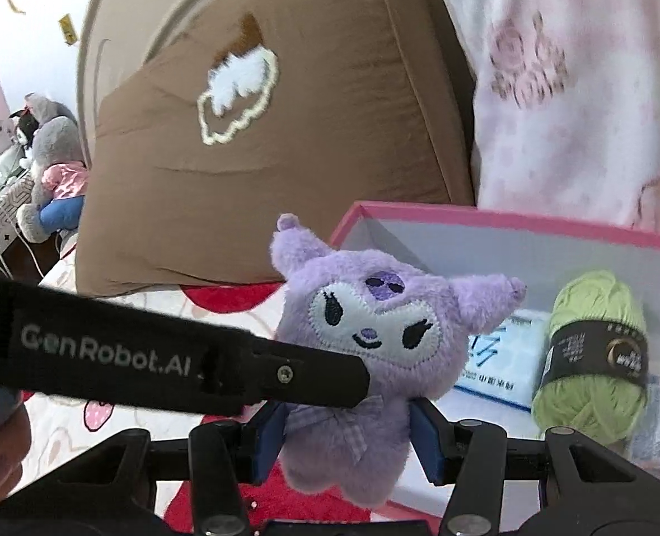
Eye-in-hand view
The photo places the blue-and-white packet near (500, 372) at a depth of 0.30 metres.
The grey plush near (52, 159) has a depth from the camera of 1.03 metres.
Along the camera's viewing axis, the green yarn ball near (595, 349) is 0.23 metres out.
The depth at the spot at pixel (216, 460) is 0.08 metres.
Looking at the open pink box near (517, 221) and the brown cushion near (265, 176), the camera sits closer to the open pink box.
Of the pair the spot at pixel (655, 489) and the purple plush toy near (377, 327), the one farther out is the purple plush toy near (377, 327).
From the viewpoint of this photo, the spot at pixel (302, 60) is 0.36 metres away.
